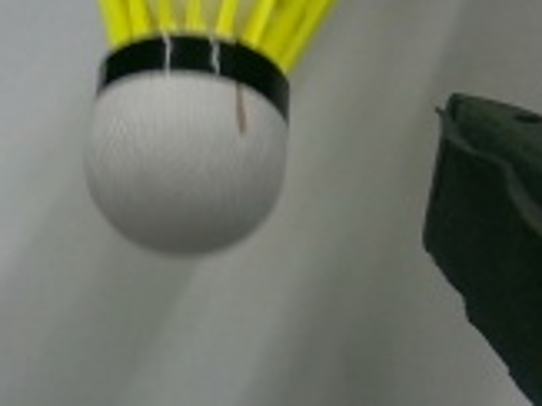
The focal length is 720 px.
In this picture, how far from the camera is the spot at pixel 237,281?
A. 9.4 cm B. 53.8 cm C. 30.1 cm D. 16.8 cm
D. 16.8 cm
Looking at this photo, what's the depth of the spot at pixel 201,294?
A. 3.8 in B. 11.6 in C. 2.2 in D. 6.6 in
D. 6.6 in
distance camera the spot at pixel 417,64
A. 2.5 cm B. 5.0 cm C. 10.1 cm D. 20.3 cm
D. 20.3 cm
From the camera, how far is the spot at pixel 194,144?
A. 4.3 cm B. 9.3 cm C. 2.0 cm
B. 9.3 cm
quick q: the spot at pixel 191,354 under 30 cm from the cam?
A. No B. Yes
B. Yes
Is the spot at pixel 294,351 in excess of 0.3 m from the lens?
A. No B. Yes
A. No
